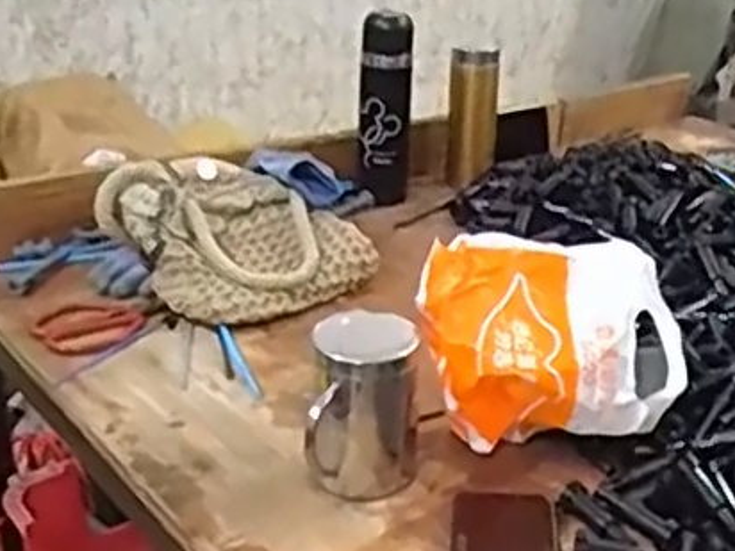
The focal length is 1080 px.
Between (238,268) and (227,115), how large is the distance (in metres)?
1.809

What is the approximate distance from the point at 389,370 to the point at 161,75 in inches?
81.12

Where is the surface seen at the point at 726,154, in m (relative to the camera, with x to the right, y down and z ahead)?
(0.517, -0.175, 1.510)

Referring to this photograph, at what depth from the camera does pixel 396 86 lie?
1268mm

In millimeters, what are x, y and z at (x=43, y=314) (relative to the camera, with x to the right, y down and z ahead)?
(-302, 37, 1049)

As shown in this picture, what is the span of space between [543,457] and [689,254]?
32.9 cm

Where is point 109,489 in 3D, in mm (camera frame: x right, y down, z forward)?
(-280, 234, 1217)

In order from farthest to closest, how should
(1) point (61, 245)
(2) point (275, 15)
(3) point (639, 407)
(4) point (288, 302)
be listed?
(2) point (275, 15)
(1) point (61, 245)
(4) point (288, 302)
(3) point (639, 407)

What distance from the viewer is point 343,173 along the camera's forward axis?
1.297 metres

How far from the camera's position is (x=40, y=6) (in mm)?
2469

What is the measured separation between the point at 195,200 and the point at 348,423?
391 millimetres

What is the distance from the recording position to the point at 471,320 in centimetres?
80.5

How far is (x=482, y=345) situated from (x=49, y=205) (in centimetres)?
55.6

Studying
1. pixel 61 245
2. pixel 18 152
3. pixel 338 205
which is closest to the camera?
pixel 61 245

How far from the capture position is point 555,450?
2.765ft

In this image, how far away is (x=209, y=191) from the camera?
3.715ft

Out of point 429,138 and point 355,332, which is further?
point 429,138

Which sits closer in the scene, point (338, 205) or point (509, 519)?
point (509, 519)

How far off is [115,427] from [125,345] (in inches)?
5.33

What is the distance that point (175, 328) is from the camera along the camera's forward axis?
1019 mm

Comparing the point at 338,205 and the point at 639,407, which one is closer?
the point at 639,407

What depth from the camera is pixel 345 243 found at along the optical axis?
1112 millimetres

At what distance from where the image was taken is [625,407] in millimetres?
787
